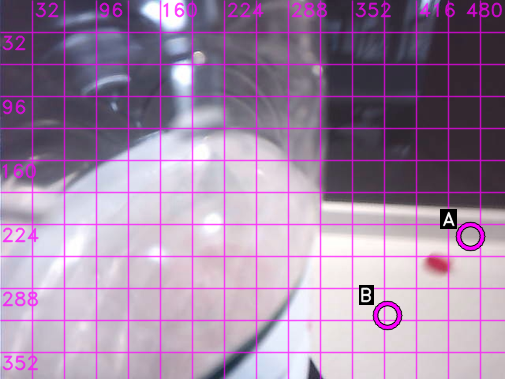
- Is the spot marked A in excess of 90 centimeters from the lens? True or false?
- False.
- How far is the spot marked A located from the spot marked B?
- 25.9 centimeters.
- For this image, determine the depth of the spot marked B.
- 41.0 centimeters.
